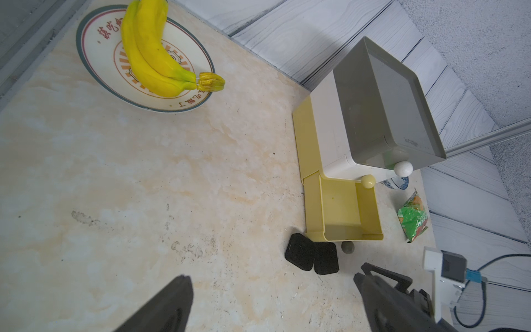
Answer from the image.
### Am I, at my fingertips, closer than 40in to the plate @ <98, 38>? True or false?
true

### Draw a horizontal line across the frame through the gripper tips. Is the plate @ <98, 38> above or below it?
above

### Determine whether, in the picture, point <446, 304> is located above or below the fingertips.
below

